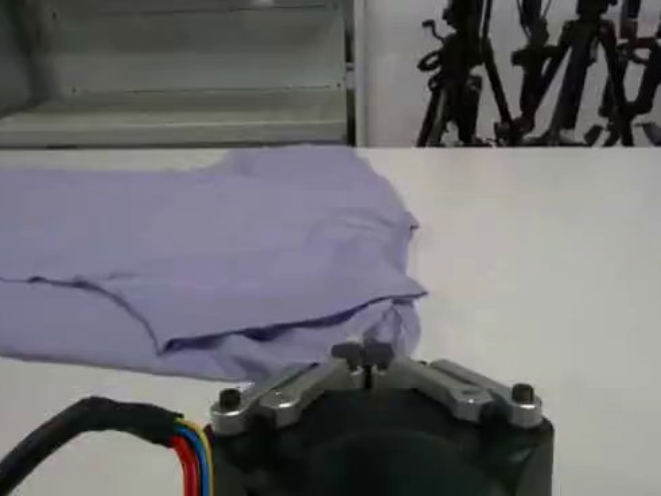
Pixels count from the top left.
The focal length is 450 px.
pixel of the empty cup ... not visible
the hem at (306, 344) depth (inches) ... 10.0
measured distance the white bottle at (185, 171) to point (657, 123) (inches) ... not in view
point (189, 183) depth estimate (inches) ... 18.4
